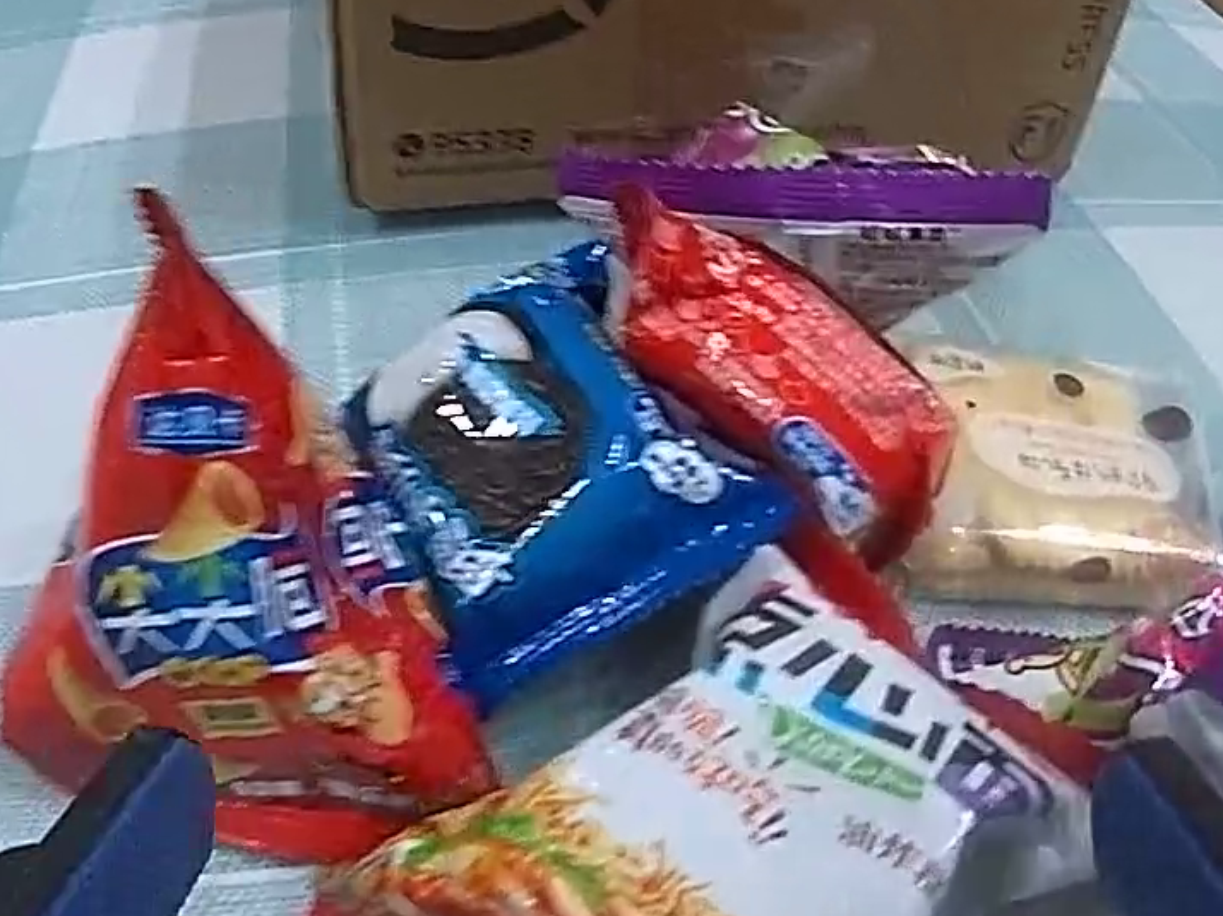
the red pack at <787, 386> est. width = 0.036 meters.
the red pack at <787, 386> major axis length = 0.080 meters.
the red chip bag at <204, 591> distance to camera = 0.148 meters.
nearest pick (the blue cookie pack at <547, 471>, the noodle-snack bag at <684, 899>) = The noodle-snack bag.
